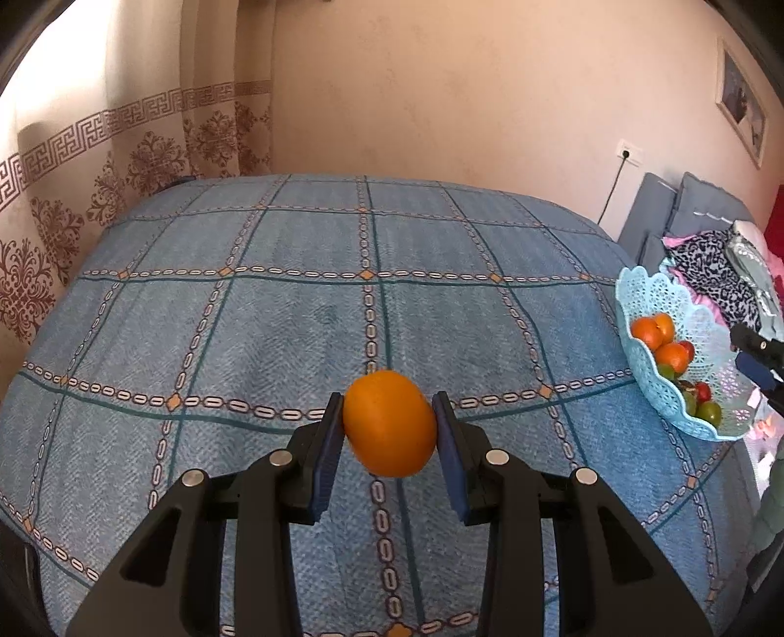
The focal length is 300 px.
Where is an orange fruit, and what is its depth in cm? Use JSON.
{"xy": [387, 416], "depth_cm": 10.1}
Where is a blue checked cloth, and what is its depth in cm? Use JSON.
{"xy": [210, 326], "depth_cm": 19.2}
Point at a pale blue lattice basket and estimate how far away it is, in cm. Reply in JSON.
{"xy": [641, 295], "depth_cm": 24.7}
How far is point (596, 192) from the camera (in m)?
1.06
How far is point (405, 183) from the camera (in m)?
0.45
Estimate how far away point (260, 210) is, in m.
0.32
